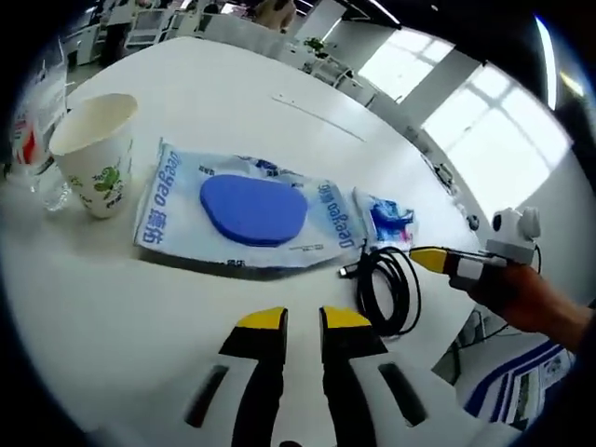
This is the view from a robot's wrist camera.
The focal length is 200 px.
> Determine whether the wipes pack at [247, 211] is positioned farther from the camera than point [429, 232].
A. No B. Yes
A.
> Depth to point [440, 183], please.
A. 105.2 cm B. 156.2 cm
A.
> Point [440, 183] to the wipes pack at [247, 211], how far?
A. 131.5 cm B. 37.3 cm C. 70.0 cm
A.
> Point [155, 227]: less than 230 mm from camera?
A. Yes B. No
A.
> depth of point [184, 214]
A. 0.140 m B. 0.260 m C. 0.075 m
A.
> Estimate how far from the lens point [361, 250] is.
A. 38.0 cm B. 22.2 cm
B.
